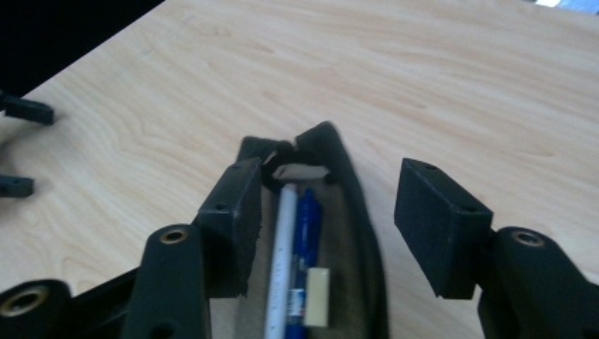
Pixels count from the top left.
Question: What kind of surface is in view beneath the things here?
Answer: A light wood-grain tabletop

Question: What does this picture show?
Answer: A robot gripper's dark jaws are on either side of a dark pouch holding a blue pen, a white pen-like stick and a small pale block.

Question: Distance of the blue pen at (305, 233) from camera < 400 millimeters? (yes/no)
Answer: Yes.

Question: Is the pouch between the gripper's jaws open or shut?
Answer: Open

